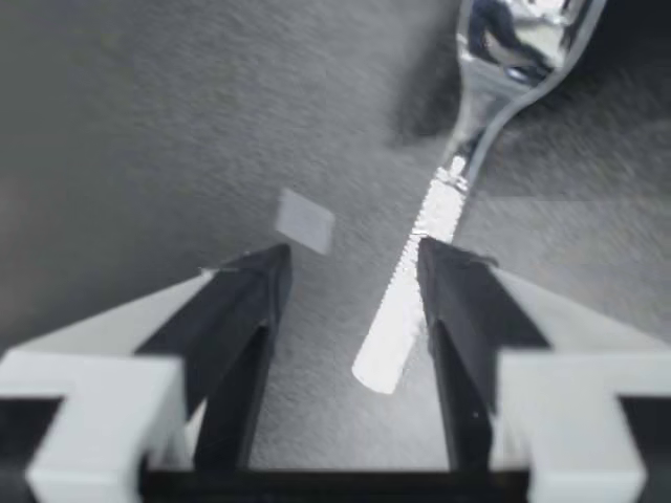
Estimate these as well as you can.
So how far away from us is the surface at (237, 169) in this picture? Reply in plain English.
Judging by eye, the surface at (237, 169) is 19.6 cm from the camera.

Please estimate how far the surface at (509, 101) lies from the surface at (552, 41). Reply in plain English.
A straight line from the surface at (509, 101) to the surface at (552, 41) would be 1.6 cm long.

Tell me if the surface at (570, 43) is nearer to the camera than 30 cm.
yes

